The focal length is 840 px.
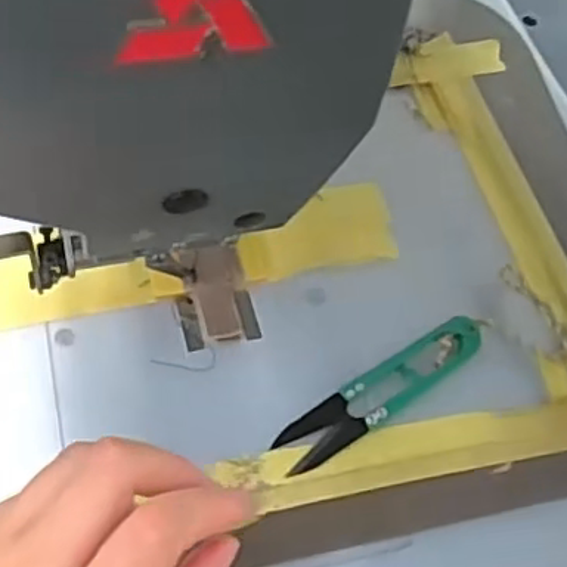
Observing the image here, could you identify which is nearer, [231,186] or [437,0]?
[231,186]

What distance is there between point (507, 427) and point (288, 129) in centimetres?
19.8

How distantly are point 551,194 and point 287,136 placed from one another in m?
0.252

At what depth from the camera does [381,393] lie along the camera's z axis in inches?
14.53

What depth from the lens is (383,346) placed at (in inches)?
15.02

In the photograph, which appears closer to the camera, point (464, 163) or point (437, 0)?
point (464, 163)

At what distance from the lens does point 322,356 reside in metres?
0.376

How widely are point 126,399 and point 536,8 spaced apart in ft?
1.148

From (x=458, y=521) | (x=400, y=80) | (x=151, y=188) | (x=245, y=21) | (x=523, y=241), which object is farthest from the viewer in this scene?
(x=400, y=80)

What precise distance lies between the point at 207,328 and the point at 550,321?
154mm

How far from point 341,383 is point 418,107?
174 mm

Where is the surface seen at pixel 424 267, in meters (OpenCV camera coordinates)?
(0.067, -0.008, 0.410)

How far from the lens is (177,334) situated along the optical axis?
37.5 centimetres

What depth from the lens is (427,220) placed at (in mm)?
426

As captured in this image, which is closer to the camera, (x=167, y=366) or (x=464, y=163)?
(x=167, y=366)

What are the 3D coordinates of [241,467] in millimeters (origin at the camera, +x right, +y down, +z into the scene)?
(-18, 75, 348)

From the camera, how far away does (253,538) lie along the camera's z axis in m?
0.337

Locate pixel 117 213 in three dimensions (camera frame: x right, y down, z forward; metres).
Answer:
(-0.049, -0.021, 0.243)

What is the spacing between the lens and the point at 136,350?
1.211 feet

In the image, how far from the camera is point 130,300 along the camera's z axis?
0.378 m

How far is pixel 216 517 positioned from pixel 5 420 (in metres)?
0.131

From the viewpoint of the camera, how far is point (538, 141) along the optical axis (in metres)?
0.460

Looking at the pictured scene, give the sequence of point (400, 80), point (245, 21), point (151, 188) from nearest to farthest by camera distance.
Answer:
point (245, 21) → point (151, 188) → point (400, 80)
